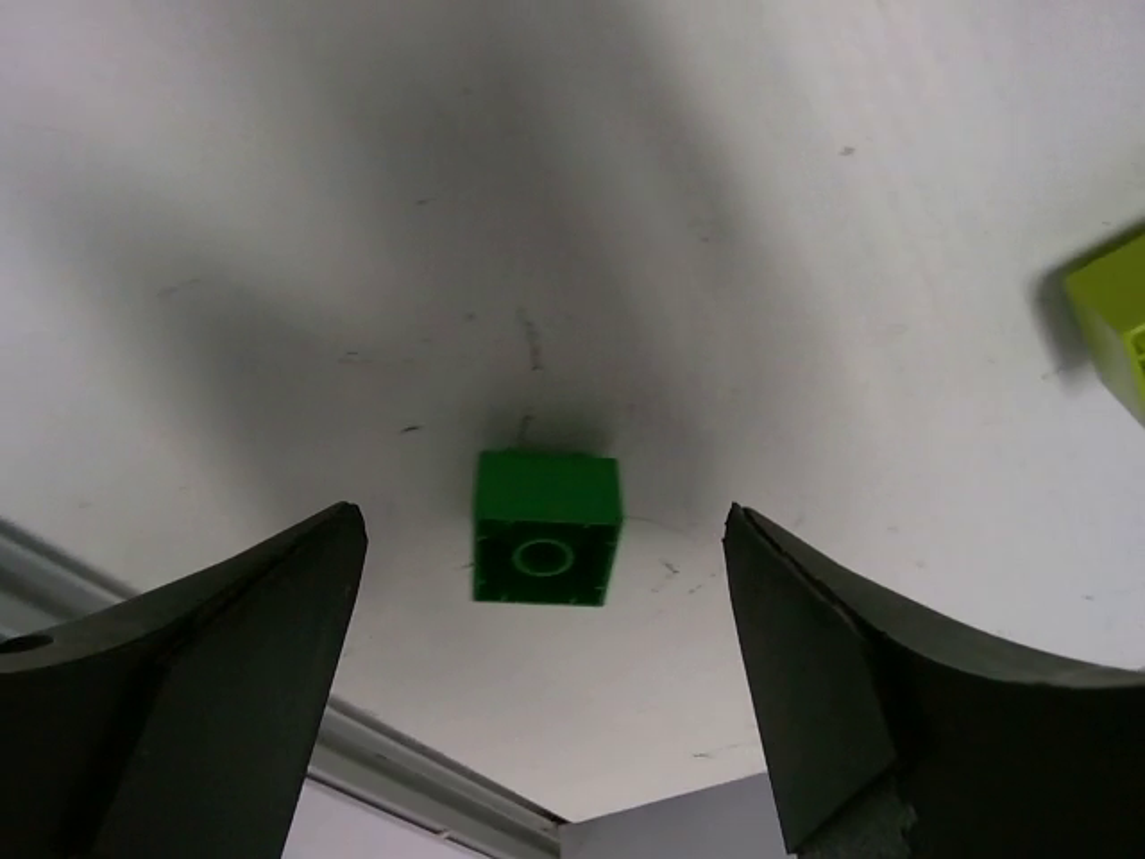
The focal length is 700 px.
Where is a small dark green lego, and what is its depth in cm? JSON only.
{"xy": [546, 509], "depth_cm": 14.7}
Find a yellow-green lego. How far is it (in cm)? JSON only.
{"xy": [1106, 285], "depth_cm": 12.5}
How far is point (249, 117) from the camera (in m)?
0.110
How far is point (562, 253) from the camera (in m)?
0.128
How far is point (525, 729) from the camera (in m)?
0.263
